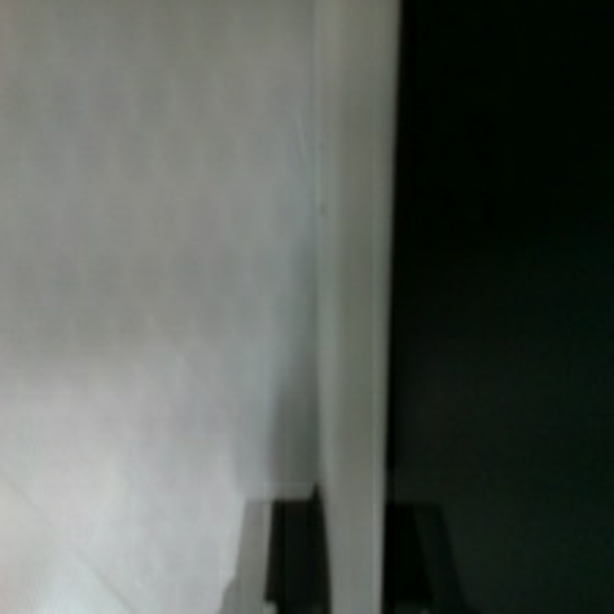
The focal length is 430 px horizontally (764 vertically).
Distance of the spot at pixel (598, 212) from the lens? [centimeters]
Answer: 8.9 cm
